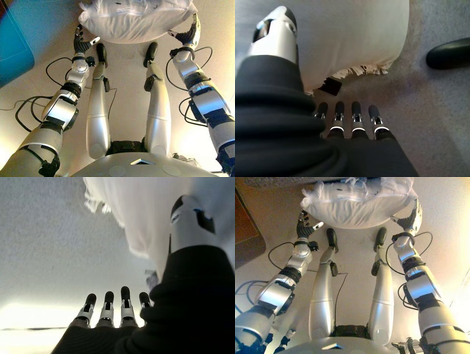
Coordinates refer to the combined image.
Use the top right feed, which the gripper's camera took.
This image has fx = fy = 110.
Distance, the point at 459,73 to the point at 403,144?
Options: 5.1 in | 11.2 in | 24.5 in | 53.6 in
11.2 in

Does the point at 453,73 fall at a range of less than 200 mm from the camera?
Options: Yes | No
No

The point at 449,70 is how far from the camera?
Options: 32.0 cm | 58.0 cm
32.0 cm

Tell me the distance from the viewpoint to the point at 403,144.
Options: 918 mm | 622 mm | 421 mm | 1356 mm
421 mm

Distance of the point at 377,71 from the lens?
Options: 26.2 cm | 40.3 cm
40.3 cm

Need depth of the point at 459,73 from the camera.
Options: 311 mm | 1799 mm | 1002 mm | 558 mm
311 mm

